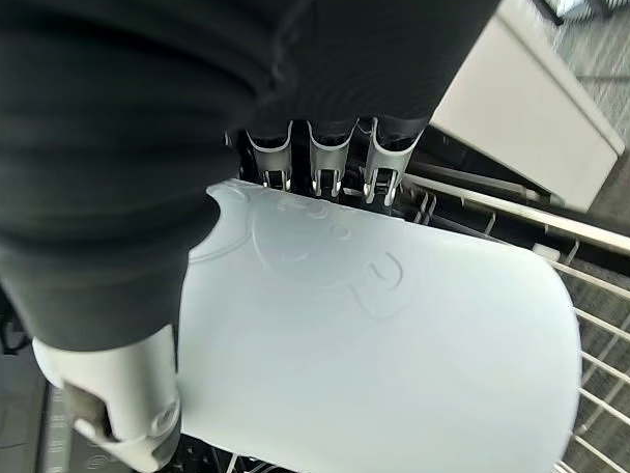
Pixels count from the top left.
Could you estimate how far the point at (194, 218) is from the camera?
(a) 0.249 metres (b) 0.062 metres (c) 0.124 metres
(b) 0.062 metres
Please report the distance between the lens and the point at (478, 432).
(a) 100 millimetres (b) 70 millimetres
(a) 100 millimetres
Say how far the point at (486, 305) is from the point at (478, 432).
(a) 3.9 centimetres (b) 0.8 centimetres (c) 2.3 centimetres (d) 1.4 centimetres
(a) 3.9 centimetres
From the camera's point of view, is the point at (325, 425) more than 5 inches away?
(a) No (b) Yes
(a) No
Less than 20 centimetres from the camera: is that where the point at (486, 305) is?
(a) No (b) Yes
(b) Yes
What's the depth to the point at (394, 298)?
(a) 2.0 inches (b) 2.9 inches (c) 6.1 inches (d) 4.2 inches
(d) 4.2 inches
